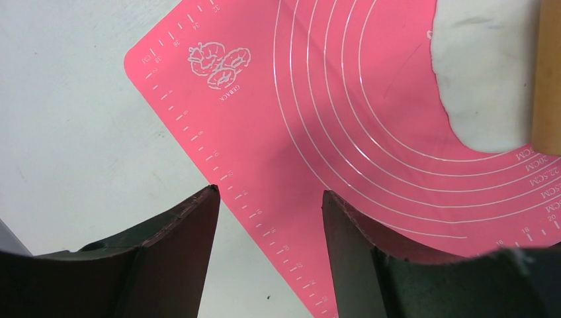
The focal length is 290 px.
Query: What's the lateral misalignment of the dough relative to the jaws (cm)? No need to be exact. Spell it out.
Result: Fourteen centimetres to the right.
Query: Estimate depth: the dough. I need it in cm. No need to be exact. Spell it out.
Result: Eighteen centimetres.
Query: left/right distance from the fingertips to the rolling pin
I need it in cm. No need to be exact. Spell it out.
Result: Sixteen centimetres to the right.
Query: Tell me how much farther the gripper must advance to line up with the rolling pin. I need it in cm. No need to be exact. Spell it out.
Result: Four centimetres.
